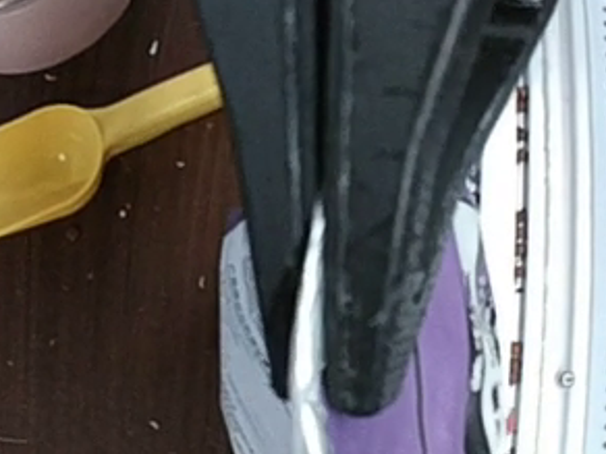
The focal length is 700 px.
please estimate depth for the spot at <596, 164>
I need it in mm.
approximately 399mm
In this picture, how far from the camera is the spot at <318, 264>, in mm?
approximately 76mm
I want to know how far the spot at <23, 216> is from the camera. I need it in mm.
approximately 354mm
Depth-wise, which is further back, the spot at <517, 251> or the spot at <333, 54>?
the spot at <517, 251>
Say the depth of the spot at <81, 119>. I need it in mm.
approximately 363mm
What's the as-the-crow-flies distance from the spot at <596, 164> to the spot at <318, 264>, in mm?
approximately 370mm
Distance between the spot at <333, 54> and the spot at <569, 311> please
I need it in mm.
approximately 354mm
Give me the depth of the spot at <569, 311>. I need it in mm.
approximately 384mm
